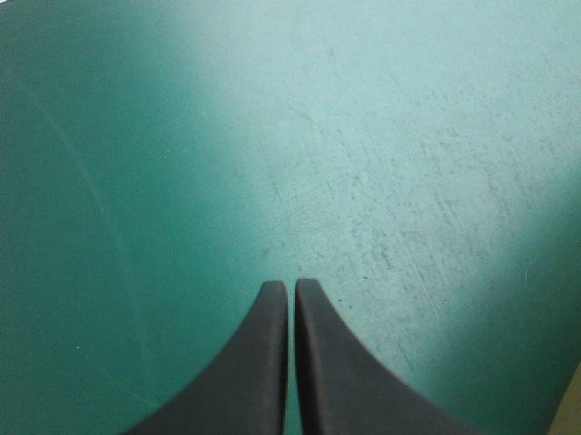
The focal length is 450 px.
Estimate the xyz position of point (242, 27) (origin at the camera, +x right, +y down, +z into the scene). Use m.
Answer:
(-0.046, -0.178, 0.476)

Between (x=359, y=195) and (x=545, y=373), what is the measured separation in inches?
8.18

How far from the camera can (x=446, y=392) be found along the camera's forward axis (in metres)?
0.365

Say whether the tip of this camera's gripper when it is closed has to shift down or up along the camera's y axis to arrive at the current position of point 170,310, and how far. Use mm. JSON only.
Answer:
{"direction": "down", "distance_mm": 70}

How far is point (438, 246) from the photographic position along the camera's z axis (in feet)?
1.314

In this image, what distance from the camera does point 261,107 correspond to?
0.448m

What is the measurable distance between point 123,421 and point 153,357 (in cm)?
5.3

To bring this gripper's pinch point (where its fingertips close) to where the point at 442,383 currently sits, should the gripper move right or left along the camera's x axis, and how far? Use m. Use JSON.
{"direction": "right", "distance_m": 0.124}

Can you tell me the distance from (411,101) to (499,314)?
0.685 feet

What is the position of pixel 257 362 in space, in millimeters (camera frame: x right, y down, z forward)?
(-5, 29, 78)

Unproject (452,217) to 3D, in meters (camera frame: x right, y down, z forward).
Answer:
(0.149, 0.020, 0.407)

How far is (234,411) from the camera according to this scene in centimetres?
6.3

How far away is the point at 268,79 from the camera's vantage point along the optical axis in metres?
0.457

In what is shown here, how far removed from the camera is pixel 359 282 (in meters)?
0.395

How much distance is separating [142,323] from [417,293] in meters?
0.240

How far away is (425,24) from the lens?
464 millimetres

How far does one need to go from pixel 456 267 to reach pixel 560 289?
0.086 m

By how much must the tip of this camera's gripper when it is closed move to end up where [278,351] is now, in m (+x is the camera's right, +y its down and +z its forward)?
(-0.003, -0.002, -0.035)

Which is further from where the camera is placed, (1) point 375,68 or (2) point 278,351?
(1) point 375,68

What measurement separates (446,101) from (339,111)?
0.341ft

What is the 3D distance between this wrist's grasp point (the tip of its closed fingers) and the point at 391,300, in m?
0.290

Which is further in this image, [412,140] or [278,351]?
[412,140]

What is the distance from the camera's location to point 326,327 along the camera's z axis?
0.090 metres

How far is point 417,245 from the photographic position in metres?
0.402
